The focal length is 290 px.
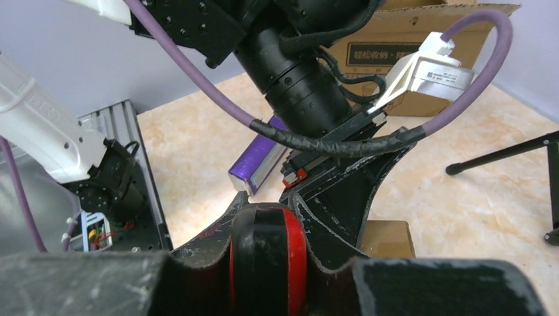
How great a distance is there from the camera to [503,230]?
0.41 m

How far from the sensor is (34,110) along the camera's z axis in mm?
299

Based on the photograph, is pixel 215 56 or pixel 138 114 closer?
pixel 215 56

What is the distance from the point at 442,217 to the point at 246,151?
327 millimetres

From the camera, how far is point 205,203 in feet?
1.62

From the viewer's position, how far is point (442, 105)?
0.53 meters

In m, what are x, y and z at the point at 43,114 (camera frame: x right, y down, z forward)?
(-0.258, -0.049, 0.308)

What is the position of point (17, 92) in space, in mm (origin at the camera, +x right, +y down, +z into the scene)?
(-264, -68, 283)

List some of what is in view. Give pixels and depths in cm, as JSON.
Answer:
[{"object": "box", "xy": [385, 239], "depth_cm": 24.5}]

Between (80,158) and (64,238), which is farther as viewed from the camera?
(64,238)

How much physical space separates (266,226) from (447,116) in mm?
124

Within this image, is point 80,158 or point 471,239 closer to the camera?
point 80,158

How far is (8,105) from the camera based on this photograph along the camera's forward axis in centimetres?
27.8

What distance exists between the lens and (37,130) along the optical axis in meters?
0.31

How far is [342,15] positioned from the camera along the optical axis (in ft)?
0.63

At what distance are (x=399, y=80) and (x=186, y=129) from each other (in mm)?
490

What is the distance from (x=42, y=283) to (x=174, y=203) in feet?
1.63

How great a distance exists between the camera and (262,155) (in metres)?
0.48
